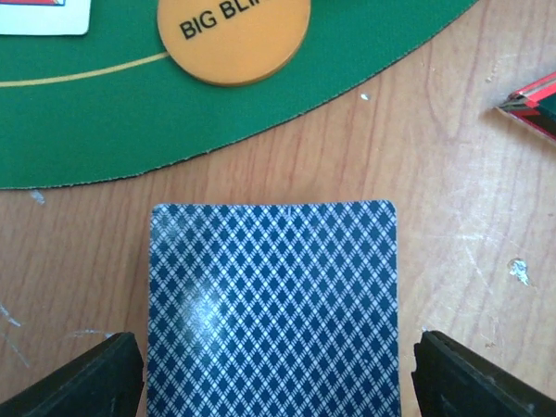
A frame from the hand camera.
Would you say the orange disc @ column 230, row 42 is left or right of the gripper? Left
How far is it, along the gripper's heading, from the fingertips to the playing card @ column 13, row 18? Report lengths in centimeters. 6.6 centimeters
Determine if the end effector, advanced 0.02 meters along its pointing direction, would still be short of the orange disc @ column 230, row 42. Yes
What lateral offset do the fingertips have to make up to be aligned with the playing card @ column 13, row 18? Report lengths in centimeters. Left 8.9 centimeters
